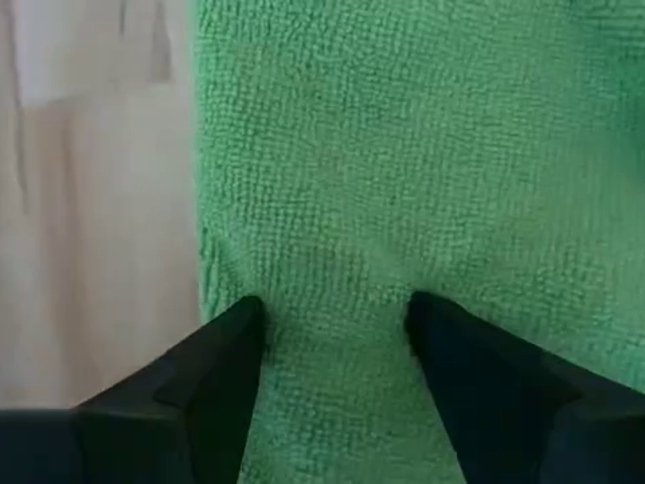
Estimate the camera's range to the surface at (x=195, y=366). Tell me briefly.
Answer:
Roughly 66 millimeters.
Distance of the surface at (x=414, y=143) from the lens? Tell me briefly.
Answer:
About 112 millimeters.
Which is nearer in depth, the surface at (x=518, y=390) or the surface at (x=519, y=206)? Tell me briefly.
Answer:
It's the surface at (x=518, y=390).
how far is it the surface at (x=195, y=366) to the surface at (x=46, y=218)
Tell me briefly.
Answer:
82 millimeters
